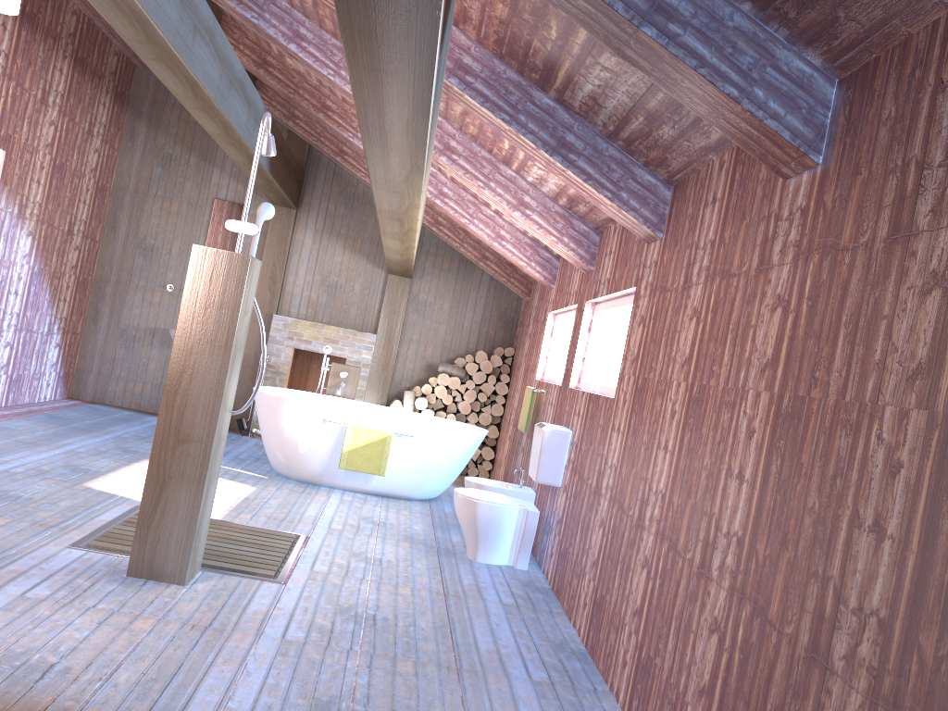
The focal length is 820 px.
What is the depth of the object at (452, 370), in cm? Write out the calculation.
Opposite edges: (438, 366), (467, 376)
Actual size ≈ 33.1 cm
Apparent size = √((467 - 438)² + (376 - 366)²) = 31 px
Depth = focal length × actual size / apparent size = 820 × 33.1 / 31 = 875.5 cm
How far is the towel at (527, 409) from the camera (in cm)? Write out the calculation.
Opposite edges: (532, 386), (522, 432)
Actual size ≈ 37.2 cm
Apparent size = √((532 - 522)² + (432 - 386)²) = 47 px
Depth = focal length × actual size / apparent size = 820 × 37.2 / 47 = 649.0 cm
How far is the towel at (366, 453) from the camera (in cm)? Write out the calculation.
Opposite edges: (342, 445), (389, 455)
Actual size ≈ 36.7 cm
Apparent size = √((389 - 342)² + (455 - 445)²) = 48 px
Depth = focal length × actual size / apparent size = 820 × 36.7 / 48 = 627.0 cm
